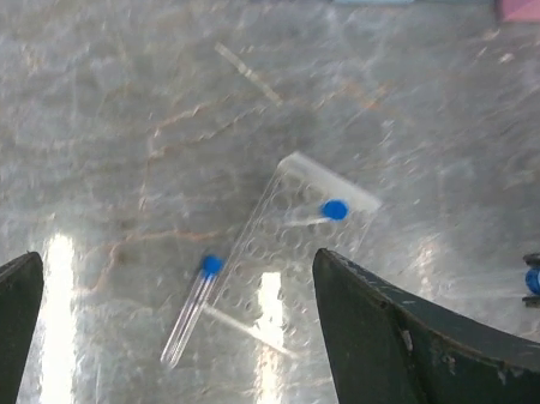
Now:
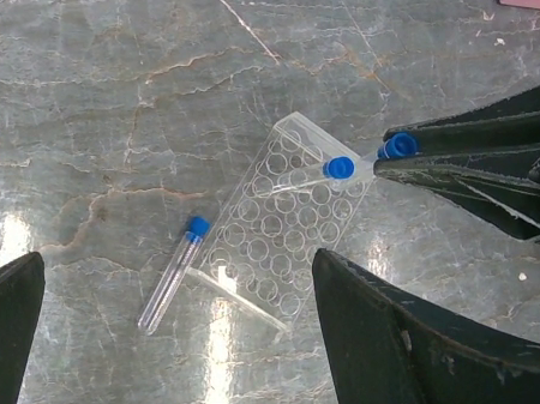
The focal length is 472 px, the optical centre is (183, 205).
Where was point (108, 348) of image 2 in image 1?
[135, 381]
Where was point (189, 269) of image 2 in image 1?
[205, 304]
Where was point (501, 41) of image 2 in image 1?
[507, 57]
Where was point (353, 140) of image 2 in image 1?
[358, 171]
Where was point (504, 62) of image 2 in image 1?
[512, 78]
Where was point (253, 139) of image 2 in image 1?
[260, 177]
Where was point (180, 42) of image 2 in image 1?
[185, 93]
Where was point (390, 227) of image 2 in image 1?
[401, 251]
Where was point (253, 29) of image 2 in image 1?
[254, 73]
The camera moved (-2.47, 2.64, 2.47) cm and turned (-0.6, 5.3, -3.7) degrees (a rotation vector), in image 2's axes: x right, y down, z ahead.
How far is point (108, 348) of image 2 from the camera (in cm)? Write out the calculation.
Same point in image 1: (135, 381)
Lens distortion: small
With the camera's turn undone = (135, 381) rotated by (0.6, -5.3, 3.7) degrees = (79, 373)
Shift in x = 79 - 108 = -29 px
Pixels from centre = 79 - 183 = -104 px
Depth = (focal length * move right - pixels from centre * move ahead) / shift = (472 * (-2.47) - (-104) * 2.47) / (-29) = (-1165.84 - (-256.88)) / (-29) = -908.96 / (-29) = 31.3 cm
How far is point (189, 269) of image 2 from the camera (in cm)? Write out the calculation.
Same point in image 1: (205, 304)
Lens distortion: small
With the camera's turn undone = (205, 304) rotated by (0.6, -5.3, 3.7) degrees = (155, 299)
Shift in x = 155 - 189 = -34 px
Pixels from centre = 155 - 183 = -28 px
Depth = (focal length * move right - pixels from centre * move ahead) / shift = (472 * (-2.47) - (-28) * 2.47) / (-34) = (-1165.84 - (-69.16)) / (-34) = -1096.68 / (-34) = 32.3 cm
